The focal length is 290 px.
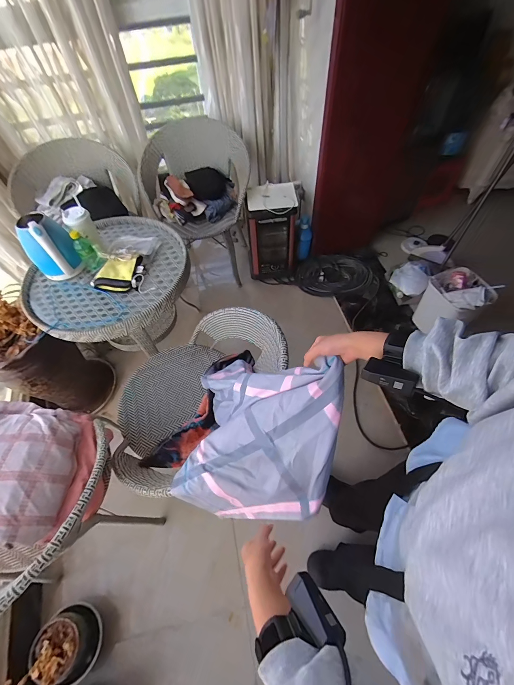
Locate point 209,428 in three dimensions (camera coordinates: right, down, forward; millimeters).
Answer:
(-150, 274, 918)

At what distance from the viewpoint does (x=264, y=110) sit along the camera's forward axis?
1.332 m

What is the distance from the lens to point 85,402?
1.297 meters

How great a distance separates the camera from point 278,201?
1.369 meters

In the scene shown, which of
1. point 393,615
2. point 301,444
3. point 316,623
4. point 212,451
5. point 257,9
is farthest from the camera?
point 257,9

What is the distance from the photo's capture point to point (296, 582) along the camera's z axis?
0.337 meters

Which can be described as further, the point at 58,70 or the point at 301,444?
the point at 58,70

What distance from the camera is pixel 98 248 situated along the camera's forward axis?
1.054 metres

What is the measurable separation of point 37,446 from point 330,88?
1433 mm

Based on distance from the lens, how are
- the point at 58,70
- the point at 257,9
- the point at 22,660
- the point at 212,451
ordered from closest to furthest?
the point at 212,451 → the point at 22,660 → the point at 257,9 → the point at 58,70

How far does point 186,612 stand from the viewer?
3.170 ft

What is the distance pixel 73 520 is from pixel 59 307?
0.690 meters

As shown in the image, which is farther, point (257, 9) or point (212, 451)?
point (257, 9)

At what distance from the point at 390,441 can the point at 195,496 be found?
2.960 feet

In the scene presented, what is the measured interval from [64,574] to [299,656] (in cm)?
120.9

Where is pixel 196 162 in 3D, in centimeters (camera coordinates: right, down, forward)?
(-30.1, -90.3, 144.2)

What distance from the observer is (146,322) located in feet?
3.112

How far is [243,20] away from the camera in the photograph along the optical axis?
1106mm

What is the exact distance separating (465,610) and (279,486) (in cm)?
39.1

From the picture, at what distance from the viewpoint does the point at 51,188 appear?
4.320 ft

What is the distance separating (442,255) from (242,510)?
1.502 metres

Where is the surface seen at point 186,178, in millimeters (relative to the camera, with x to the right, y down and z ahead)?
(-348, -810, 1420)

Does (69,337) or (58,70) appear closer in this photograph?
(69,337)
